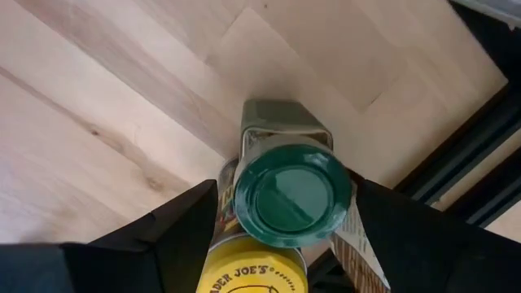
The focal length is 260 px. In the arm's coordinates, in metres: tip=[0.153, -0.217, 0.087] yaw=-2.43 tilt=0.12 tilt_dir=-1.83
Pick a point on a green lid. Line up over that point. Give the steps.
Green lid: at (291, 194)
Spot straight below the gripper: (287, 195)
Offset right in the picture ≈ -0.001 m
Offset up in the picture ≈ 0.007 m
Picture right, in the arm's axes = (cos(yaw), sin(yaw)) = (cos(-2.43), sin(-2.43)) = (-0.757, -0.653)
Picture up, in the arm's axes = (-sin(yaw), cos(yaw)) = (0.653, -0.757)
Move = offset right × picture right + offset up × picture up = -0.001 × (-0.757, -0.653) + 0.007 × (0.653, -0.757) = (0.005, -0.005) m
Goal = tip + move = (0.153, -0.217) + (0.005, -0.005) = (0.158, -0.222) m
Length of the move = √(0.005² + (-0.005)²) = 0.007 m
Lined up before the move (within 0.02 m)? 0.007 < 0.02, so yes
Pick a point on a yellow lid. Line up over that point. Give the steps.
Yellow lid: at (254, 271)
Spot straight below the gripper: (287, 195)
Offset right in the picture ≈ -0.014 m
Offset up in the picture ≈ -0.030 m
Picture right, in the arm's axes = (cos(yaw), sin(yaw)) = (cos(-2.43), sin(-2.43)) = (-0.757, -0.653)
Picture up, in the arm's axes = (-sin(yaw), cos(yaw)) = (0.653, -0.757)
Move = offset right × picture right + offset up × picture up = -0.014 × (-0.757, -0.653) + (-0.030) × (0.653, -0.757) = (-0.009, 0.032) m
Goal = tip + move = (0.153, -0.217) + (-0.009, 0.032) = (0.144, -0.185) m
Length of the move = √((-0.009)² + 0.032²) = 0.033 m
Lined up before the move (within 0.02 m)? 0.033 ≥ 0.02, so no
